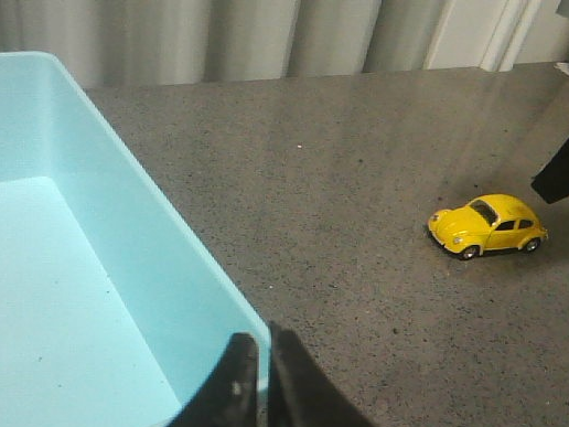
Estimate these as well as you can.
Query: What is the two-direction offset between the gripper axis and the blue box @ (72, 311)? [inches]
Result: 4 inches to the left / 3 inches down.
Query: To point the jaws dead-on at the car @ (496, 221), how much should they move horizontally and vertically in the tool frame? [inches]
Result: 8 inches to the right / 3 inches down.
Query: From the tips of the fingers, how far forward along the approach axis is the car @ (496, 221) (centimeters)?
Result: 34 centimeters.
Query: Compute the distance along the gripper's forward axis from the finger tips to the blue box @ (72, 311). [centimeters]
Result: 20 centimeters.
